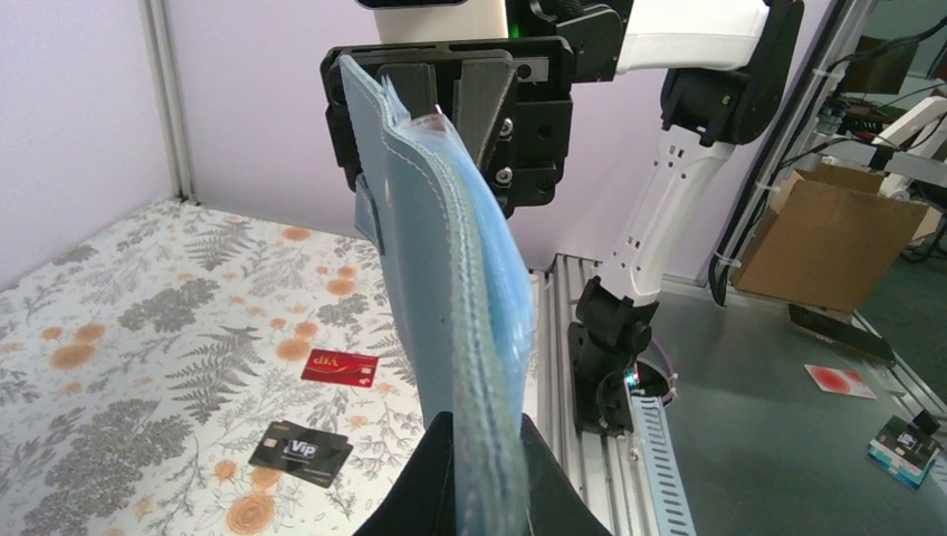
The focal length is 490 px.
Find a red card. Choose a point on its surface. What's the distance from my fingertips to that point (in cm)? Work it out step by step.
Where the fingertips would meet: pixel (484, 441), depth ≈ 9.5 cm
Red card: pixel (333, 367), depth ≈ 59.8 cm
Ahead = object depth − fingertip depth = 59.8 − 9.5 = 50.3 cm
Right of the fingertips ≈ -17.8 cm
Down from the fingertips ≈ 9.1 cm
Distance = √(ahead² + right² + down²) = √(50.3² + (-17.8)² + 9.1²) = 54.1 cm
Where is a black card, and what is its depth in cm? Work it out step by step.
Position in the image: (300, 451)
Opposite edges: (263, 438), (341, 464)
Apparent size = √((341 − 263)² + (464 − 438)²) = 82 px
Real size ≈ 8.7 cm
Depth = focal length × real size ÷ apparent size = 490 × 8.7 ÷ 82 = 52.0 cm
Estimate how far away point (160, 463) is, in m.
0.460
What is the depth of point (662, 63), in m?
0.370
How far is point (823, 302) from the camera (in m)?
0.897
